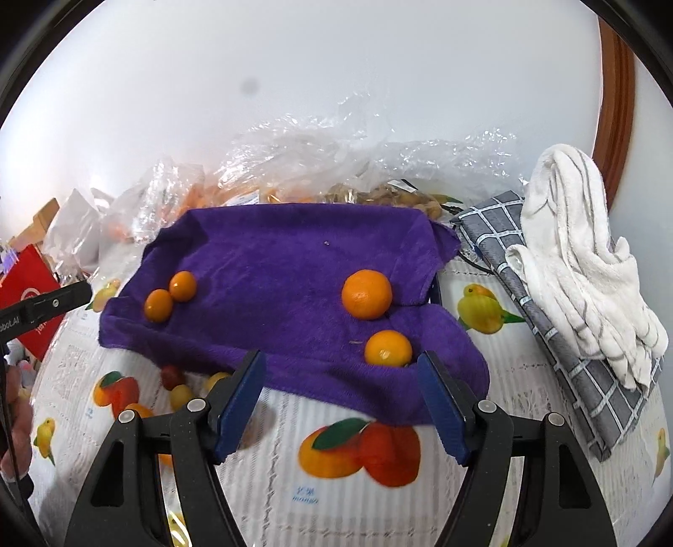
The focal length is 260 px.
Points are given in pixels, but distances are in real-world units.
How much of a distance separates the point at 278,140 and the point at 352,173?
4.85 inches

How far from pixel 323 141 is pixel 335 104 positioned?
6.4 cm

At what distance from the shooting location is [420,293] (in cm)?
21.5

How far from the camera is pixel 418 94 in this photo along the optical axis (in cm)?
28.8

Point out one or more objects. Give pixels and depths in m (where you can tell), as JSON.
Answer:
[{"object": "grey checked cloth", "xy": [544, 322], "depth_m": 0.179}, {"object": "white towel", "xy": [589, 253]}, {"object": "small orange fruit", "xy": [388, 348], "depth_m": 0.174}, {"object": "larger mandarin", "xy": [367, 295], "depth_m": 0.204}]

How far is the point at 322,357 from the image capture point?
19.9 cm

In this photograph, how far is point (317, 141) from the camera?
0.314 metres

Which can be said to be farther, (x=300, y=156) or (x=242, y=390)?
(x=300, y=156)

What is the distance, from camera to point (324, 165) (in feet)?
1.045

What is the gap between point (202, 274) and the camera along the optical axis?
0.275m

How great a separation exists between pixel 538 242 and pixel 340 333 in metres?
0.232

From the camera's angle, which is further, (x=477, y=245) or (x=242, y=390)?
(x=477, y=245)

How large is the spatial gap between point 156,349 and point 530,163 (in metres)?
0.505

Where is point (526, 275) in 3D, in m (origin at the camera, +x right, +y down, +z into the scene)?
(0.172, -0.011, 0.197)

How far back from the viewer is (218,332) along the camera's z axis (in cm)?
21.9

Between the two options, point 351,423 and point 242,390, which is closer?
point 242,390

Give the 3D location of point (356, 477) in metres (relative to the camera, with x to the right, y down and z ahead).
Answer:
(0.010, 0.126, 0.138)

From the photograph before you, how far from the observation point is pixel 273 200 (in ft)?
1.053
